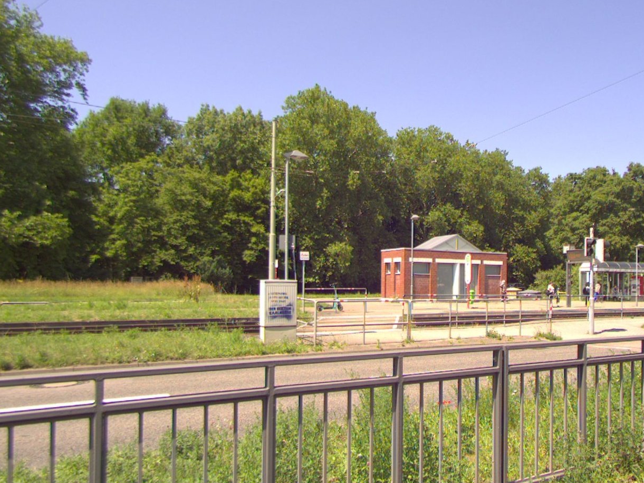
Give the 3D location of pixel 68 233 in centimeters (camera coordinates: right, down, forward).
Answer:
(-2057, -53, 4643)

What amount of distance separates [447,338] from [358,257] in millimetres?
48703

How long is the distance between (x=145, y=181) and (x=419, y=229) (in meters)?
36.7

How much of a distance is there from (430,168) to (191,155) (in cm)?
2895

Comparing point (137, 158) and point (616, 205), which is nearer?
point (616, 205)

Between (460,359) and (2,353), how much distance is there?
26.3 ft

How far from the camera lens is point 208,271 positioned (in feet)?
160

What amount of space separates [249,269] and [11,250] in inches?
804

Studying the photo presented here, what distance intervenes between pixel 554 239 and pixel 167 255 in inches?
1679

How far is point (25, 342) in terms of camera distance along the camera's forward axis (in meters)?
10.2

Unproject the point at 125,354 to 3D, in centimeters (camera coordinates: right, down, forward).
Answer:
(-355, 201, 1003)

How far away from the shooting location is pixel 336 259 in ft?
177

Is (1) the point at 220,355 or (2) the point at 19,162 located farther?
(2) the point at 19,162

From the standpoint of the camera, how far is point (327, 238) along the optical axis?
55.7m

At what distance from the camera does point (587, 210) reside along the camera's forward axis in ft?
187

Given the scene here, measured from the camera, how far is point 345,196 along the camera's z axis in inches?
2220

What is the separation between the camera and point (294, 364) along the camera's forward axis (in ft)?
32.9

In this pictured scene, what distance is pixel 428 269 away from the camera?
108 ft

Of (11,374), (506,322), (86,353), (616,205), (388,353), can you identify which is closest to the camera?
(11,374)

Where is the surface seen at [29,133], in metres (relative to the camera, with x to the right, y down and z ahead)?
(-22.25, -7.90, 44.42)

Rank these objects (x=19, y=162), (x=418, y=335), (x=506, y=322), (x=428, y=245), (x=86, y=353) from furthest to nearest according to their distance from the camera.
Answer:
(x=19, y=162)
(x=428, y=245)
(x=506, y=322)
(x=418, y=335)
(x=86, y=353)

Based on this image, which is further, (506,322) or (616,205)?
(616,205)

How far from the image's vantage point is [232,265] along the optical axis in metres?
52.9
